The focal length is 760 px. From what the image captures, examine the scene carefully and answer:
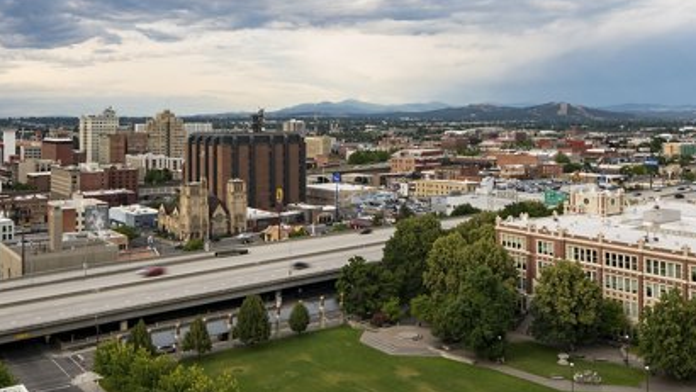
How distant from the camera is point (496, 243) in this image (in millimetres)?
79385

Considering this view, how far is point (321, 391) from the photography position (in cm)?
5857

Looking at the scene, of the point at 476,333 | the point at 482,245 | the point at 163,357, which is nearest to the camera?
the point at 163,357

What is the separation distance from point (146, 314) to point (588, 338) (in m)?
42.4

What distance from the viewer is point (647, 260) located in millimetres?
67936

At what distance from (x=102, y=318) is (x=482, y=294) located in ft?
118

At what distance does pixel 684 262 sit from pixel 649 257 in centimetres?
322

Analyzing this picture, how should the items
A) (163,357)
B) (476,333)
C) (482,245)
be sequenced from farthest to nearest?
1. (482,245)
2. (476,333)
3. (163,357)

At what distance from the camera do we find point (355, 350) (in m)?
68.7

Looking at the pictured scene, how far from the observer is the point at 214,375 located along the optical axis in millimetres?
60535

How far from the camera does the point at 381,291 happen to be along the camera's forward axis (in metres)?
78.0

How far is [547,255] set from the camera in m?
77.3

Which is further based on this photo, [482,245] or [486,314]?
[482,245]

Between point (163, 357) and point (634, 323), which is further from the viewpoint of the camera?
point (634, 323)

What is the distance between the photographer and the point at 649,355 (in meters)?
57.8

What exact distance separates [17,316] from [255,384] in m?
27.2

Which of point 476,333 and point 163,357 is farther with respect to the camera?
point 476,333

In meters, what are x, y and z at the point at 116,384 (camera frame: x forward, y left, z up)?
(54.73, 16.63, -13.51)

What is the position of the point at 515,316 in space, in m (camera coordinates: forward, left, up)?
(73.91, -16.05, -11.57)

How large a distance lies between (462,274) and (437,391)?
1650cm

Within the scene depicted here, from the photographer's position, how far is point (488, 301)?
6442 cm

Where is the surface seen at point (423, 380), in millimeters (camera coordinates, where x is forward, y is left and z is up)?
(60155, -5893, -14463)

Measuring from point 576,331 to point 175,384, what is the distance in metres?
35.3
